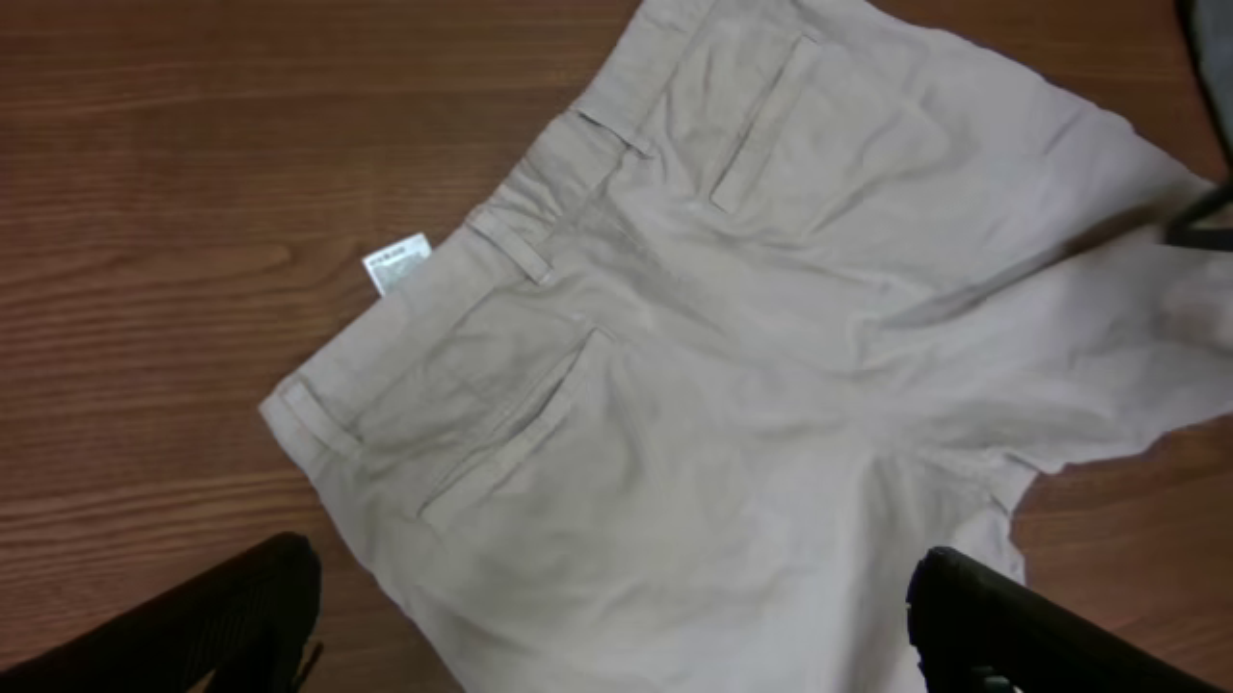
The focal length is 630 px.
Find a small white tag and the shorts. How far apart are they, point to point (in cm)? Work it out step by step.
Small white tag: pixel (392, 262), depth ≈ 35.7 cm
Shorts: pixel (806, 305), depth ≈ 38.9 cm
Offset in the image plane ≈ 24.7 cm
Depth offset = 38.9 − 35.7 = 3.2 cm
Distance = √(offset in the image plane² + depth offset²) = √(24.7² + 3.2²) = 24.9 cm
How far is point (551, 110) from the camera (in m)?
0.387
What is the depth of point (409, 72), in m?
0.374
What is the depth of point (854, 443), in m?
0.389
